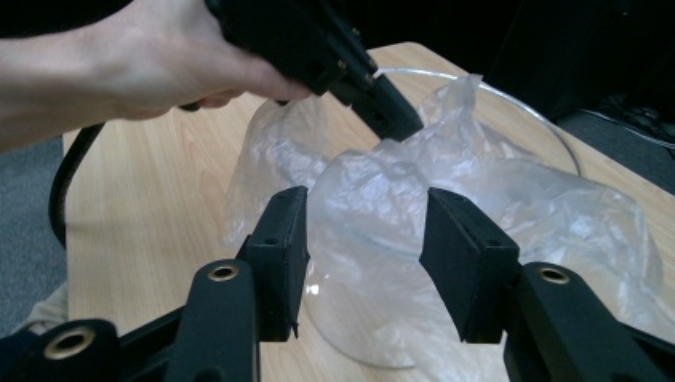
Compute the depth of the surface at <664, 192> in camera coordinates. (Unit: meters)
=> 0.401 meters
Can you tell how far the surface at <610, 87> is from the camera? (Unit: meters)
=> 1.723 meters
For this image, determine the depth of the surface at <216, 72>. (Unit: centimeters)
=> 15.4 centimeters
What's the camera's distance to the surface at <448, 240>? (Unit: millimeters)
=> 85 millimeters
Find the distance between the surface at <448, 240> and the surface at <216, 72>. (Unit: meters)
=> 0.125 meters
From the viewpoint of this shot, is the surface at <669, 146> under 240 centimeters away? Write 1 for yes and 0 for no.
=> 1
